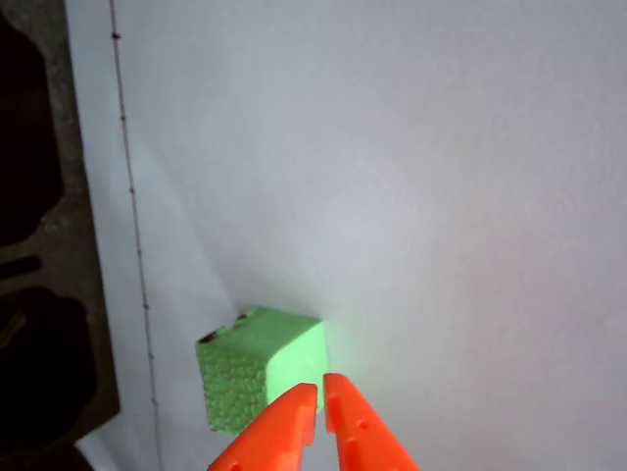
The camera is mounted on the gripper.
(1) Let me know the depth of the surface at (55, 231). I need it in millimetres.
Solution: 184 millimeters from the camera.
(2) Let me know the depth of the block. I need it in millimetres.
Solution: Roughly 100 millimeters.
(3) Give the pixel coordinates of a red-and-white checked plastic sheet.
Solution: There isn't a red-and-white checked plastic sheet in this view.
